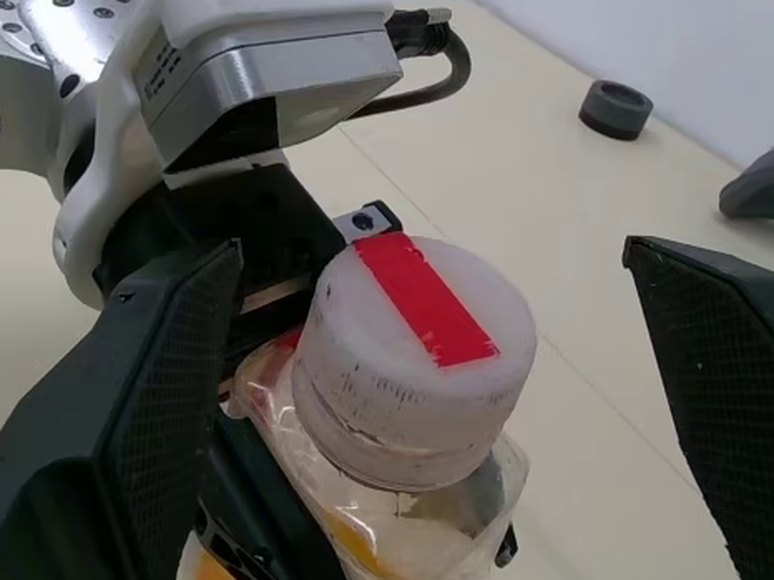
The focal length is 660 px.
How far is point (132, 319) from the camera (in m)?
0.074
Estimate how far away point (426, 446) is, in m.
0.102
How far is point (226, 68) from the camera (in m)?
0.102
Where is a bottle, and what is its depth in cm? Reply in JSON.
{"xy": [382, 406], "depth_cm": 9.8}
